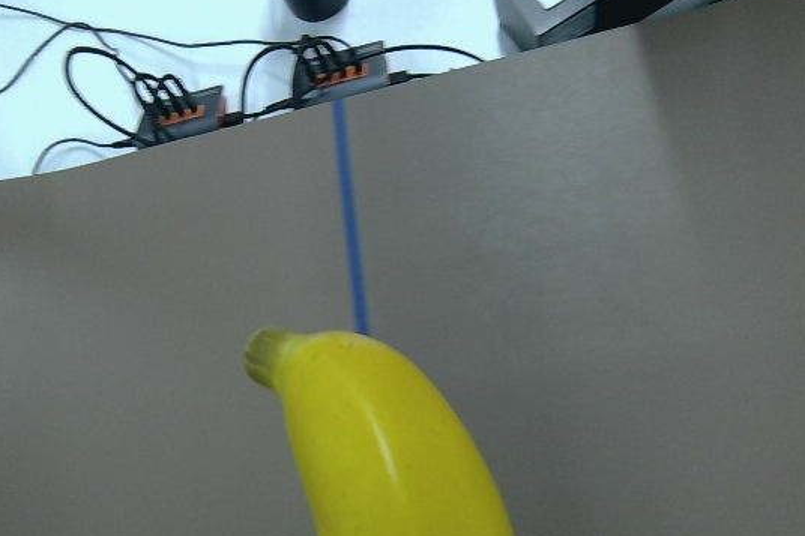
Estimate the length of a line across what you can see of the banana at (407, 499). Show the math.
Real size ≈ 3.9 cm
Endpoints: (317, 528), (488, 473)
Size in pixels = √((488 - 317)² + (528 - 473)²) = 180 px
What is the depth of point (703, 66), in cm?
48.6
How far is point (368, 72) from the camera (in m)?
0.638
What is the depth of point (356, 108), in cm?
55.3
